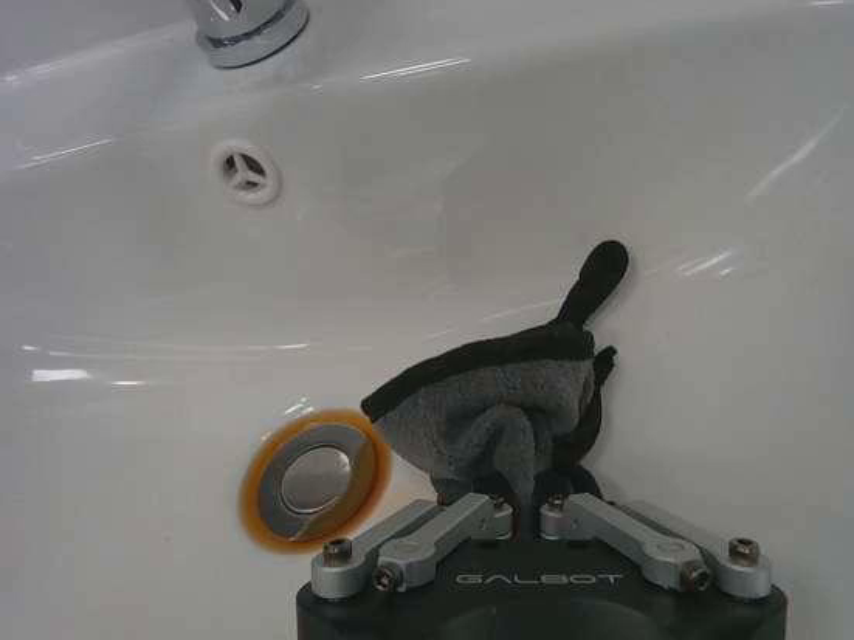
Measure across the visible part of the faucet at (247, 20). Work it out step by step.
Physical span ≈ 4.6 cm
Edge pixels: (194, 20), (307, 20)
Span in pixels = 307 − 194 = 113 px
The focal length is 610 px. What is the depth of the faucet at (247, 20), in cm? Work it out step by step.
Distance = focal length × physical span ÷ span in pixels = 610 × 4.6 ÷ 113 = 24.8 cm
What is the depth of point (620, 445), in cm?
24.1
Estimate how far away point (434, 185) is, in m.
0.244
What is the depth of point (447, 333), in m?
0.281
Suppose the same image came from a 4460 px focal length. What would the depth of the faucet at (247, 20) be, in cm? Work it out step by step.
Distance = focal length × physical span ÷ span in pixels = 4460 × 4.6 ÷ 113 = 181.6 cm
